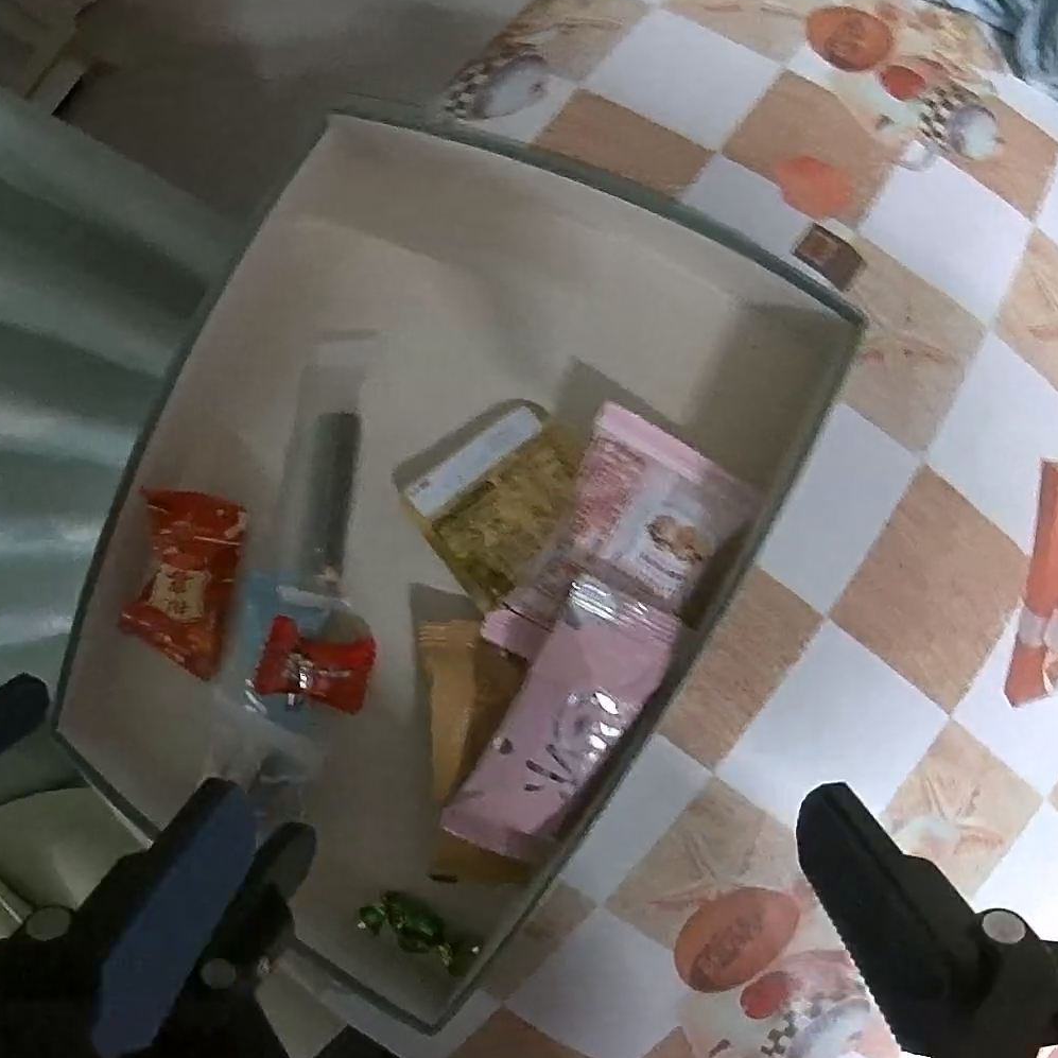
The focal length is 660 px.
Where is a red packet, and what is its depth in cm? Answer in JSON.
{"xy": [177, 611], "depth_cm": 23.5}
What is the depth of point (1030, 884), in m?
0.194
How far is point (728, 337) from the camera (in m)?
0.212
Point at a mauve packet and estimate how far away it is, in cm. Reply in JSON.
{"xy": [602, 659], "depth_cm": 20.0}
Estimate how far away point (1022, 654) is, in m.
0.196
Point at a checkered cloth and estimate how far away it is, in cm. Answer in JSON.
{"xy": [714, 74], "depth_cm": 20.9}
